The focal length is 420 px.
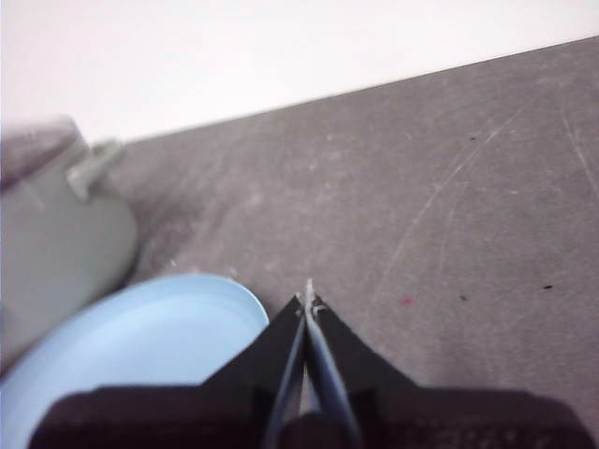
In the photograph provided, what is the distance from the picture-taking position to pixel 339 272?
339 millimetres

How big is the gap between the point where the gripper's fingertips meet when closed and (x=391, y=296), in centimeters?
18.0

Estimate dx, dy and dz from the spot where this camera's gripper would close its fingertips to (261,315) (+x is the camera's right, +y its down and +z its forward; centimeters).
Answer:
(-3.1, 3.8, 15.5)

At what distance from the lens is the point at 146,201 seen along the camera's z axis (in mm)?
565

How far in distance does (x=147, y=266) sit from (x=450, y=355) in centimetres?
30.3

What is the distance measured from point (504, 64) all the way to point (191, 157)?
504mm

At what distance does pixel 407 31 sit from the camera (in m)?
0.670

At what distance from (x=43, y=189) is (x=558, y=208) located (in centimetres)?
39.4

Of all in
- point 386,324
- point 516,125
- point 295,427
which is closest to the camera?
point 295,427

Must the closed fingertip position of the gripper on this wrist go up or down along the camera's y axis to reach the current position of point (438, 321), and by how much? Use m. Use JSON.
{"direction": "down", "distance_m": 0.037}

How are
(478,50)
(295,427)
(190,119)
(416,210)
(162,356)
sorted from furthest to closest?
(190,119) > (478,50) > (416,210) > (162,356) > (295,427)

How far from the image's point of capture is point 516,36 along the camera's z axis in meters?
0.655

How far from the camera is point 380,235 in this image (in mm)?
365

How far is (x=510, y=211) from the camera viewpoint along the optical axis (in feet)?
1.134

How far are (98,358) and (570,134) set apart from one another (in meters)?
0.471

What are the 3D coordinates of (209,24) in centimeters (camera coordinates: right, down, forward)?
(-16.1, -32.7, 69.9)

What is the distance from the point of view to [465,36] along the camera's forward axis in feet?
2.179

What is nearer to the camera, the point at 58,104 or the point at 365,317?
the point at 365,317

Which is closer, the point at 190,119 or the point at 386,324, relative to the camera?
the point at 386,324

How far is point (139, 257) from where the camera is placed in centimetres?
44.3

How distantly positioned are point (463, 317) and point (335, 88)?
0.552 metres

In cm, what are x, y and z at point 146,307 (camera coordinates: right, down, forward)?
(-13.0, 6.8, 34.3)

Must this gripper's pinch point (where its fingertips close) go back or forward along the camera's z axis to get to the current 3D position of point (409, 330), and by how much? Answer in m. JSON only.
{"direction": "forward", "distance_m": 0.138}

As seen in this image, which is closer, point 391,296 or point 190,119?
point 391,296

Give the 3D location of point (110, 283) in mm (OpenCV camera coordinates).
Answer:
(-169, 53, 366)

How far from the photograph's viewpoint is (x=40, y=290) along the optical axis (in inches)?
12.36

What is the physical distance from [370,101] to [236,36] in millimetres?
249
